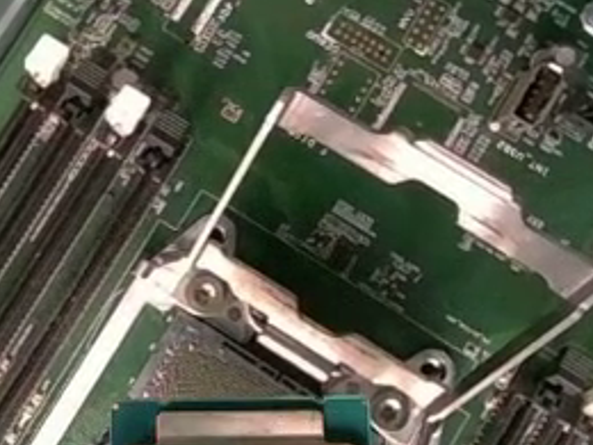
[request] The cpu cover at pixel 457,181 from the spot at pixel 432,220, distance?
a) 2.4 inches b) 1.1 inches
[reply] a) 2.4 inches
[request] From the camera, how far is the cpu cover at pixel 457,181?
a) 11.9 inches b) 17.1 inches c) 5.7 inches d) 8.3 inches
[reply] c) 5.7 inches
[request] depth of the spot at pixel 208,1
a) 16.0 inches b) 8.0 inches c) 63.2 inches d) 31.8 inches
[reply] b) 8.0 inches
